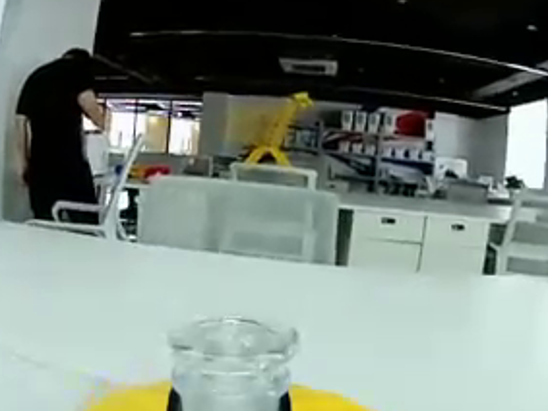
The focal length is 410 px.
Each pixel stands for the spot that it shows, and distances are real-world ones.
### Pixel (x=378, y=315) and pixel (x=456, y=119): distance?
5.71 m

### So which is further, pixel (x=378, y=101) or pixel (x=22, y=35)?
Pixel (x=378, y=101)

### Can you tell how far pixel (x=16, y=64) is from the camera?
2.29 m

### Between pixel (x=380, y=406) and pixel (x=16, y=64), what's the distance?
2.93 m

